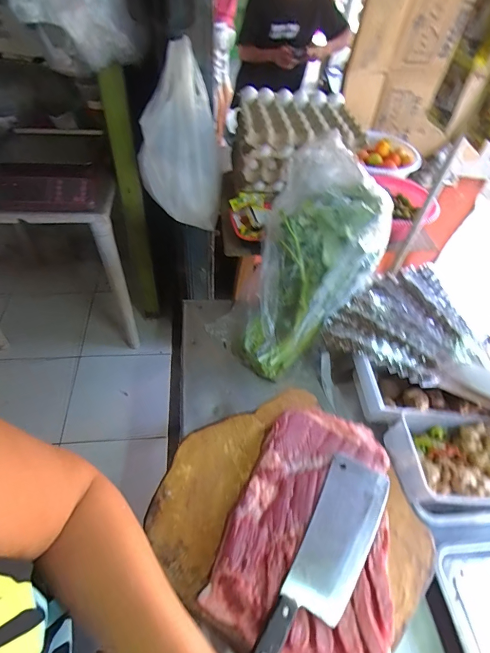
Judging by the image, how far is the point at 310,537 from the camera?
537 mm

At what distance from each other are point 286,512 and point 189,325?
1.649 feet

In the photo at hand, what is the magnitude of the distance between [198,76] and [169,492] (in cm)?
89.7

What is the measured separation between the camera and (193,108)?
2.939ft

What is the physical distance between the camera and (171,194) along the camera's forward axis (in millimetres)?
1041

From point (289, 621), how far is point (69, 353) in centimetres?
140.5

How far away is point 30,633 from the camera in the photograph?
0.737ft

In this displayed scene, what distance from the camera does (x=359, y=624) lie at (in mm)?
475

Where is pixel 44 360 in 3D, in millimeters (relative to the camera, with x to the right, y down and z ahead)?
(-862, 148, 1596)

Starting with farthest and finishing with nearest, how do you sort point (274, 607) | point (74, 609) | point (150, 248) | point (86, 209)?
1. point (150, 248)
2. point (86, 209)
3. point (274, 607)
4. point (74, 609)

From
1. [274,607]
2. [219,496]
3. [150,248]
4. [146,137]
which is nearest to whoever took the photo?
[274,607]

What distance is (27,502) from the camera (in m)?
0.25

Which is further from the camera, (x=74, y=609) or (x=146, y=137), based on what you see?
(x=146, y=137)

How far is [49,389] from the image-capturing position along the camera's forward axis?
5.259ft

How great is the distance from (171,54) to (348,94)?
58.0 centimetres

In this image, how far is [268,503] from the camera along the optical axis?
572 millimetres

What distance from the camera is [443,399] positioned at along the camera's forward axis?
2.403 feet

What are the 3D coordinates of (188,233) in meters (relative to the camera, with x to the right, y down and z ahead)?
(-0.191, -0.317, 1.261)

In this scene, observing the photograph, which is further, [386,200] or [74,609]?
[386,200]

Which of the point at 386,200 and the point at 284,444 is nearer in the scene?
the point at 284,444

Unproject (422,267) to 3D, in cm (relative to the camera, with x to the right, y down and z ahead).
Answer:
(41.2, -13.7, 86.5)

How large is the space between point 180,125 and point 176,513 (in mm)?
841

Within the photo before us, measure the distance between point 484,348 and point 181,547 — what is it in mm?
662
